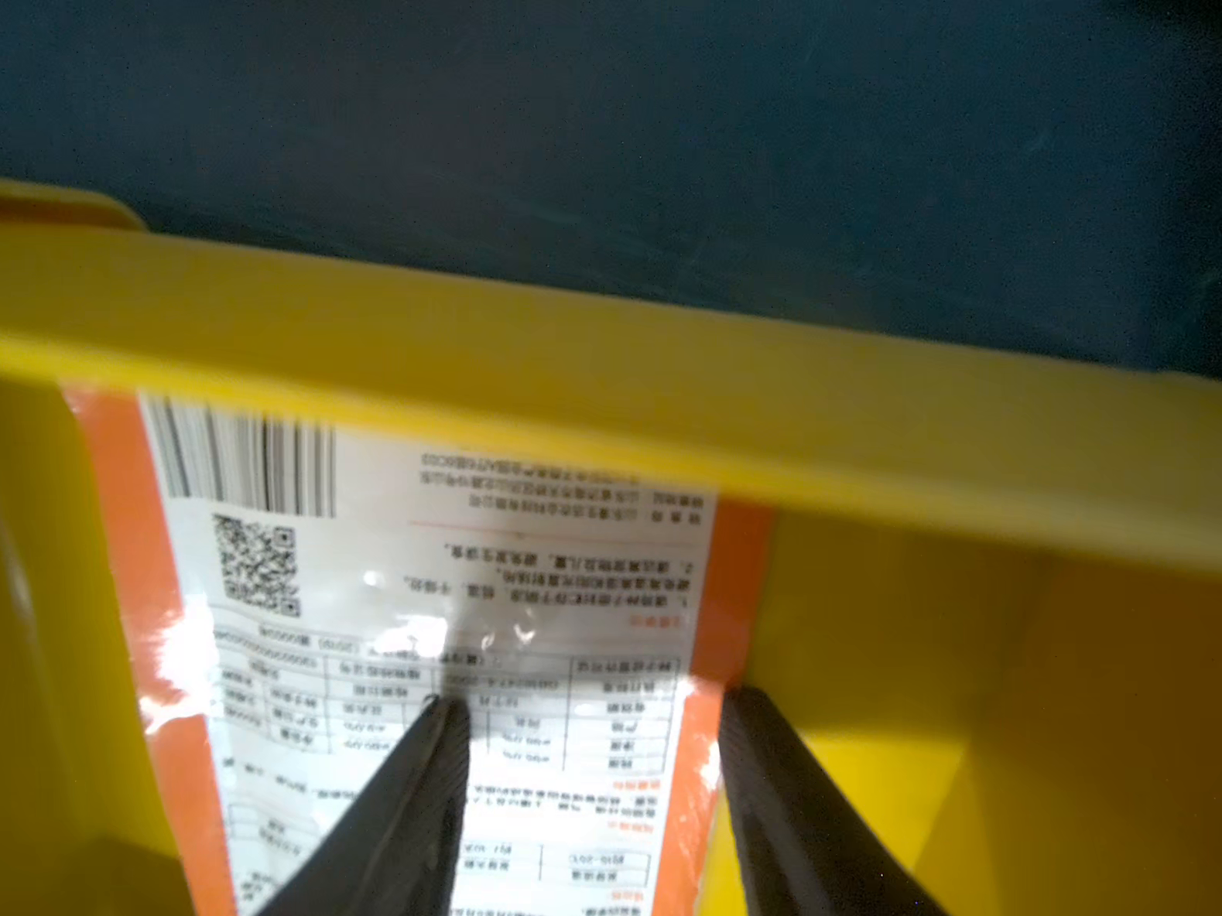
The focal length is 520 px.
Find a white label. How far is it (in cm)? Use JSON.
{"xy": [391, 572], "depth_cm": 9.1}
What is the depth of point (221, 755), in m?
0.106
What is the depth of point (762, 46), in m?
0.071
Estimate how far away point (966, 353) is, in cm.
7.5
